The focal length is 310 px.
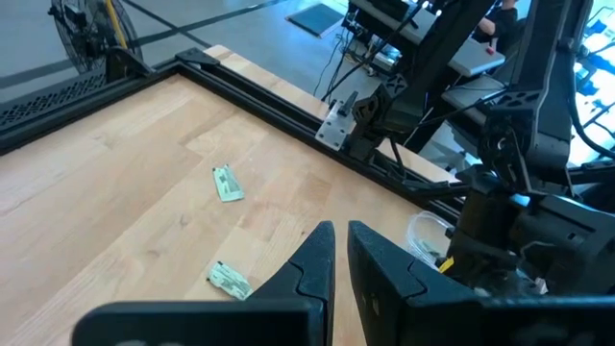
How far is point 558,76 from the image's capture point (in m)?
0.284

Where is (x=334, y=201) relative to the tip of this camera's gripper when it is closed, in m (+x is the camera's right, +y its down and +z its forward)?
(0.029, 0.021, 0.383)

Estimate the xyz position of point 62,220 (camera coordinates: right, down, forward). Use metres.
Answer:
(-0.250, 0.045, 0.311)

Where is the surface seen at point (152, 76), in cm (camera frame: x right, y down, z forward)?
(-25.6, -16.2, 50.2)

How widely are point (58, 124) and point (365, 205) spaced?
44.1cm

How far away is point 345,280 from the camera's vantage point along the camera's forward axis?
15.60 inches

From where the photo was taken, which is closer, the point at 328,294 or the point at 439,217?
the point at 328,294

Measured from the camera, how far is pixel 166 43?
7.307ft

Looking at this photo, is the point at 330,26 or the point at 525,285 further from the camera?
the point at 330,26

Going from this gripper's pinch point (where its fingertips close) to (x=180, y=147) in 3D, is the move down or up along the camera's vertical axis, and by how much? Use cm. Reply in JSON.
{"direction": "up", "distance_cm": 6.0}

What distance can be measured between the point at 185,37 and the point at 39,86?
115.7 cm

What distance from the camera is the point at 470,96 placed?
93.8 centimetres

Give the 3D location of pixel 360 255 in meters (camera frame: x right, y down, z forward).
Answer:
(0.014, 0.022, 0.086)

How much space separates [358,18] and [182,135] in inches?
32.19

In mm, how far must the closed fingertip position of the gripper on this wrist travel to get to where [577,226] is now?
245

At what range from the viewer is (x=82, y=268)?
0.289 m

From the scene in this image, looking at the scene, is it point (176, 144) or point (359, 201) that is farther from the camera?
point (359, 201)

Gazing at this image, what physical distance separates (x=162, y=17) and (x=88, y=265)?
107.91 inches

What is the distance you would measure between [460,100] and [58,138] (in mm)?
929

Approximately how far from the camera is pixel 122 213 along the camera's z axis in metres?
0.341

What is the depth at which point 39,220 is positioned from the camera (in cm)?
30.3

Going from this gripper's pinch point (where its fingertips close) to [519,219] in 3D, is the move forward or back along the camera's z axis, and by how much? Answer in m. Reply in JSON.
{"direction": "forward", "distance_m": 0.167}

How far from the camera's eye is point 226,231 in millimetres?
378

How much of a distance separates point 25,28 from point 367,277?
247.7 centimetres

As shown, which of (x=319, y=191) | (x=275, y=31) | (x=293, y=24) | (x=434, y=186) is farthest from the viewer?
(x=293, y=24)

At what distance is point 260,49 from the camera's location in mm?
2743

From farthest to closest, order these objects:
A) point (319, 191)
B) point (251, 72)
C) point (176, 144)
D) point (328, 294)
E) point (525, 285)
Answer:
point (251, 72), point (319, 191), point (176, 144), point (525, 285), point (328, 294)
